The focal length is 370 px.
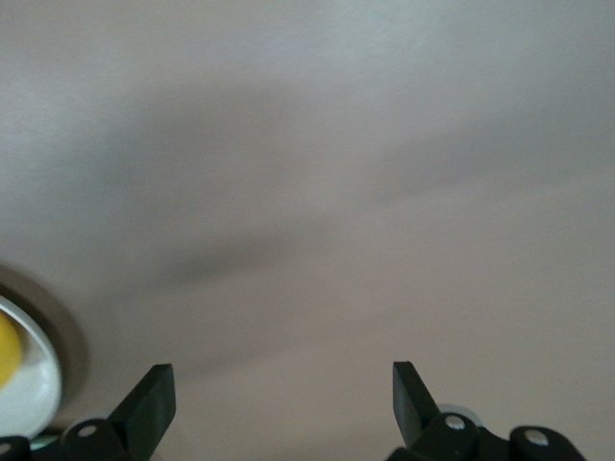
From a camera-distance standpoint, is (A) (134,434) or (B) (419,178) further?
(B) (419,178)

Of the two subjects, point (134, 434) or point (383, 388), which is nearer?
point (134, 434)

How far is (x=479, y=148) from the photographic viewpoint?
291mm

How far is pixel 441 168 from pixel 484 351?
201 mm

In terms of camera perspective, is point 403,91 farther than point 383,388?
No

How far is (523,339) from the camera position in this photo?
0.37m

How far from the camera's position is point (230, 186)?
0.946ft

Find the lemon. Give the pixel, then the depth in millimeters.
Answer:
(5,350), 304 millimeters

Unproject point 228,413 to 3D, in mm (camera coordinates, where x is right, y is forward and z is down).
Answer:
(-83, 378, 186)

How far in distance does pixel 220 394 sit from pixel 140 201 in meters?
0.21

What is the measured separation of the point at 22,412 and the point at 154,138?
281 millimetres

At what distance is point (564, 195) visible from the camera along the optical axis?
0.32 m

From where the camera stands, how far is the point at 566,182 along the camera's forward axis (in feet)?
1.03

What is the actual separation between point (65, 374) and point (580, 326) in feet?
1.65

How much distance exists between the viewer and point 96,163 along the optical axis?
0.28m

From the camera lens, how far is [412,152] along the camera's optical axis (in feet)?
0.95

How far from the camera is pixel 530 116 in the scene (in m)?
0.29

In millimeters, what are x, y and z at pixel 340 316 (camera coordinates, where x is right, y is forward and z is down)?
(28, 343, 78)
